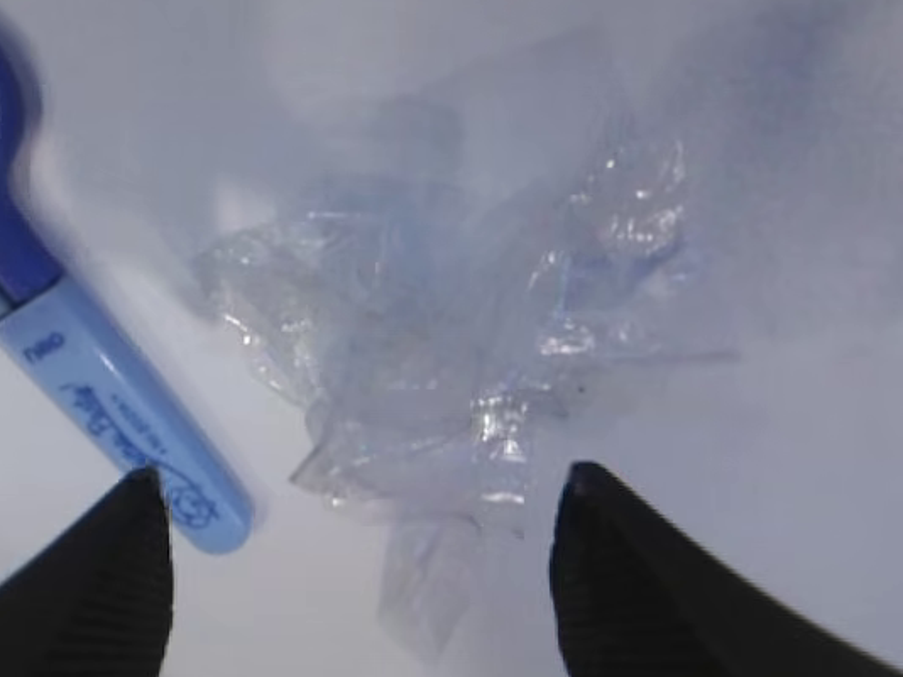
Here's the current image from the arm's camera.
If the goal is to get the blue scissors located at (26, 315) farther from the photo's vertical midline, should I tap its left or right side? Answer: right
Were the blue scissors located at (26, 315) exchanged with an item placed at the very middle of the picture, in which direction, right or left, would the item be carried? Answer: left
